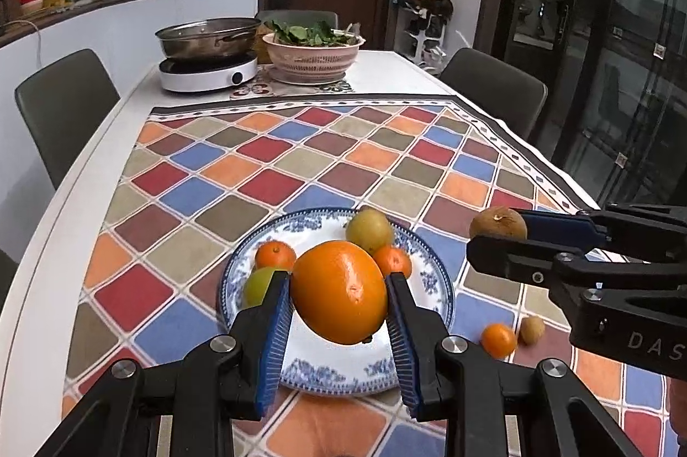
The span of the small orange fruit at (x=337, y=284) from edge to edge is 1.2 in.
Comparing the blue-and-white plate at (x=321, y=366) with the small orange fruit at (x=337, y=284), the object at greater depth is the blue-and-white plate.
